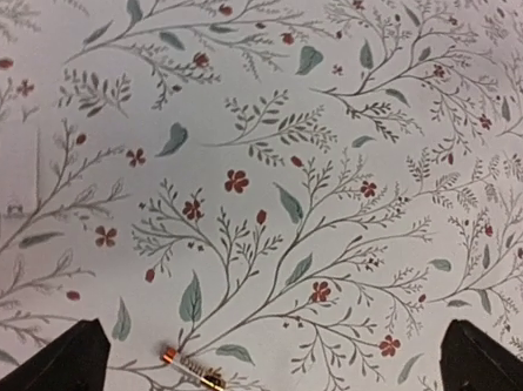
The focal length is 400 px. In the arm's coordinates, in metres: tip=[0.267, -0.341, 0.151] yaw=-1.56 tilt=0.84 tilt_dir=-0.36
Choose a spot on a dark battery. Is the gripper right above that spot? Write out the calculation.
Dark battery: at (195, 370)
Spot straight below the gripper: (180, 307)
Gap right in the image ≈ 0.010 m
Gap up in the image ≈ -0.040 m
Image right, in the arm's axes = (cos(yaw), sin(yaw)) = (cos(-1.56), sin(-1.56)) = (0.011, -1.000)
Image up, in the arm's axes = (-sin(yaw), cos(yaw)) = (1.000, 0.011)
Move = gap right * image right + gap up * image up = 0.010 * (0.011, -1.000) + (-0.040) * (1.000, 0.011) = (-0.040, -0.010) m
New position = tip + move = (0.267, -0.341) + (-0.040, -0.010) = (0.227, -0.351) m
Length of the move = sqrt((-0.040)^2 + (-0.010)^2) = 0.041 m
Lined up (within 0.02 m)? 0.041 >= 0.02, so no
